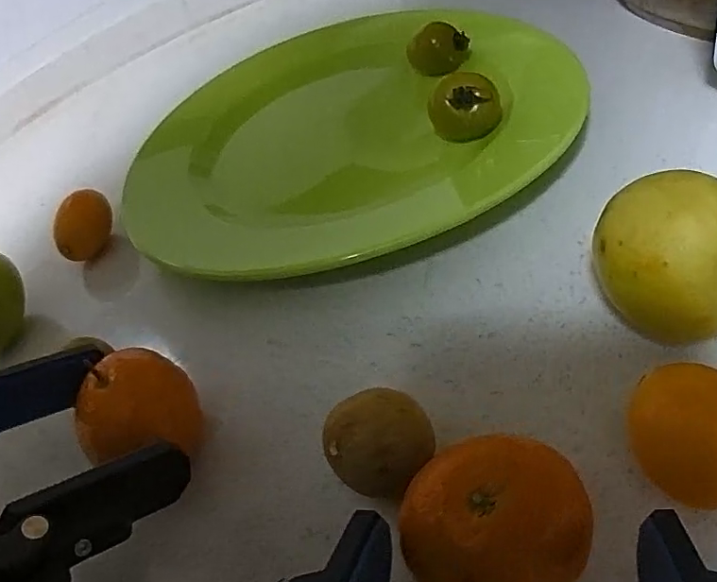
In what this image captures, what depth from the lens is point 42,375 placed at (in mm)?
160

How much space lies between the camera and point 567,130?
205 mm

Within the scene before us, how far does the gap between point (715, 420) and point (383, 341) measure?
105mm

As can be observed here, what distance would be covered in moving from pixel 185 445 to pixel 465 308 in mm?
98

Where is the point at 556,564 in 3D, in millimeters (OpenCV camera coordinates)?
(37, 54, 101)

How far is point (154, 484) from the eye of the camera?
0.460 ft

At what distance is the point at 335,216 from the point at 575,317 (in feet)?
0.323

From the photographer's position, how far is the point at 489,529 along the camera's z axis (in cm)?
10.3

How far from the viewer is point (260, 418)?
0.179 metres

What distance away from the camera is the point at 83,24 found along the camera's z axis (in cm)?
46.4

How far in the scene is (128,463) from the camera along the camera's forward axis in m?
0.135

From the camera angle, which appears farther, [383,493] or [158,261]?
[158,261]

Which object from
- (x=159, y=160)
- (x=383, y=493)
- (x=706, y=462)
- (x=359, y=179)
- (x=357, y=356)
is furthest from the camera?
(x=159, y=160)

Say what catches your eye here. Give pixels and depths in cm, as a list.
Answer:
- brown fruit (379, 439): 13.6 cm
- yellow fruit (681, 255): 12.9 cm
- smaller orange (700, 435): 10.9 cm

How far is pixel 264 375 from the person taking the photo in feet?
0.624

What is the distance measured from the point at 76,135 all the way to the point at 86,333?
0.788 feet

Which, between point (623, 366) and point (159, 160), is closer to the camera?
point (623, 366)

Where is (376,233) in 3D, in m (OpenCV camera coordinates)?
(0.006, -0.019, 0.196)
